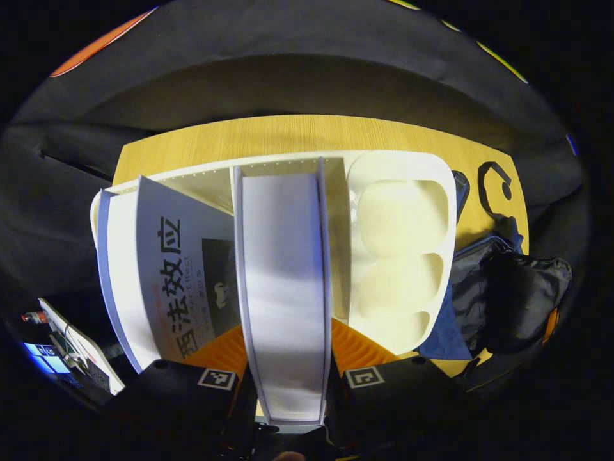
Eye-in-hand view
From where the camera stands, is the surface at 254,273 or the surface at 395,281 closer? The closer one is the surface at 254,273.
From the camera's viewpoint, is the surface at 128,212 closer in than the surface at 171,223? yes
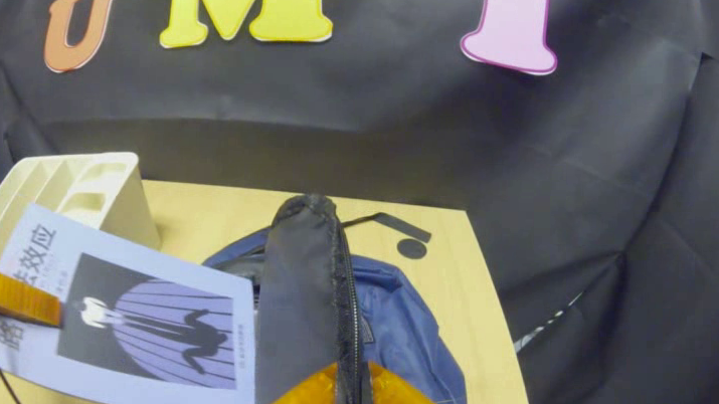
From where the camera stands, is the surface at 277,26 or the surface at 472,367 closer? The closer one is the surface at 472,367.
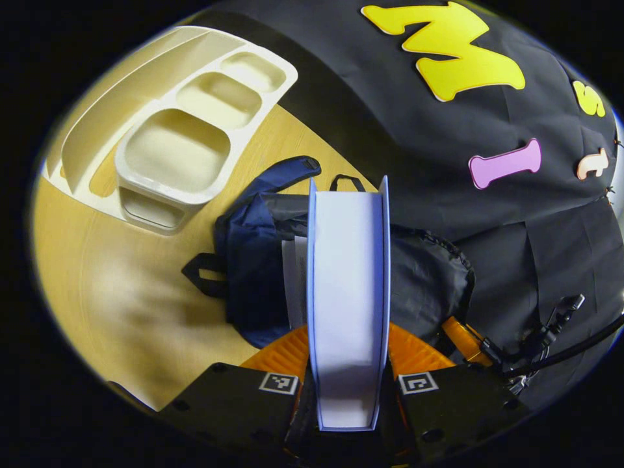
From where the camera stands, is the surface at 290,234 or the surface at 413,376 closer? The closer one is the surface at 413,376.
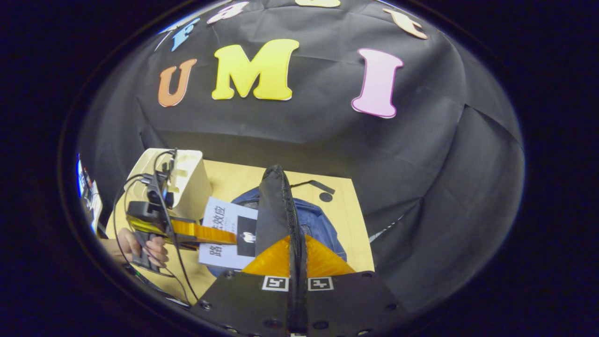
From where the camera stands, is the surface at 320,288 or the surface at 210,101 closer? The closer one is the surface at 320,288.
